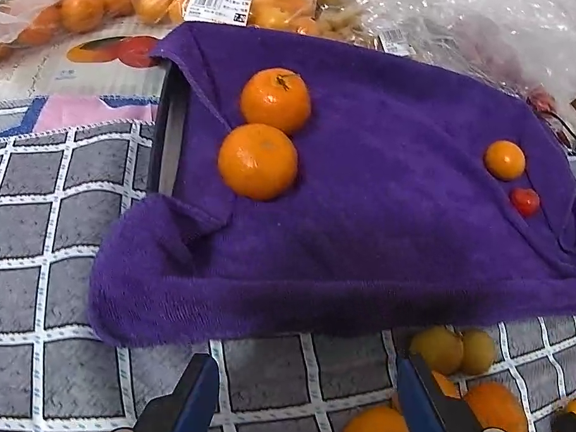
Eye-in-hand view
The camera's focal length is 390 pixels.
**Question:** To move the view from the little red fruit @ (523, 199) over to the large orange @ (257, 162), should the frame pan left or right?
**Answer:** Left.

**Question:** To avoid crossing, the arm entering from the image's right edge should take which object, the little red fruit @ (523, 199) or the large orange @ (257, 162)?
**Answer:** The little red fruit.

